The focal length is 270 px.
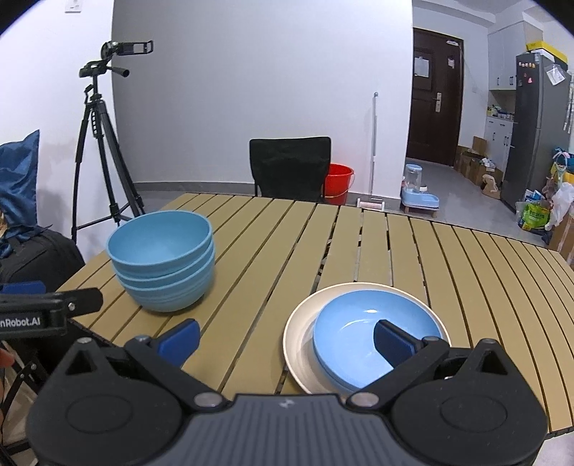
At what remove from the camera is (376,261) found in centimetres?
45.5

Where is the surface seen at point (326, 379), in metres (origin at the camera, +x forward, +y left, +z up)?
(0.250, -0.039, -0.123)

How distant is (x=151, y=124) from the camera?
2.016m

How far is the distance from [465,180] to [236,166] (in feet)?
9.482

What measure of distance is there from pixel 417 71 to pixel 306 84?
265.8 centimetres

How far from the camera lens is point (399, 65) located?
1.289 meters

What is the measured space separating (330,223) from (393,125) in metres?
1.411

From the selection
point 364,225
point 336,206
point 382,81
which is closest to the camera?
point 364,225

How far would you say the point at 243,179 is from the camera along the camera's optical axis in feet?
6.917

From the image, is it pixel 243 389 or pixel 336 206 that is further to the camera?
pixel 336 206

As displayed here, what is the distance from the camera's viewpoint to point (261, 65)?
154.0 centimetres

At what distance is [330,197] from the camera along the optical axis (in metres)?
1.677

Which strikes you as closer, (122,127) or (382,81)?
(382,81)

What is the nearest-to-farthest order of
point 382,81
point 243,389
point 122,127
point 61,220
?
point 243,389, point 61,220, point 382,81, point 122,127

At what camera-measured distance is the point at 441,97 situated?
2.909m

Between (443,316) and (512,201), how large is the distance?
283.3 centimetres

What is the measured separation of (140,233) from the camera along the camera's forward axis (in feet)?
1.209

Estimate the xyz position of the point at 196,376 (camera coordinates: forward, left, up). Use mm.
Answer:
(268, 105, -133)

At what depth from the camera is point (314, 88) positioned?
5.094 ft

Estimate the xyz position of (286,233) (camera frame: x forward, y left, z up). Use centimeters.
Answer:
(54.5, 0.5, 5.4)

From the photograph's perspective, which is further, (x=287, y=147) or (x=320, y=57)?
(x=320, y=57)

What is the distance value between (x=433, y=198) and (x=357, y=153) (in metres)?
0.680

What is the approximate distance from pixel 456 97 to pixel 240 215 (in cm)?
412.8
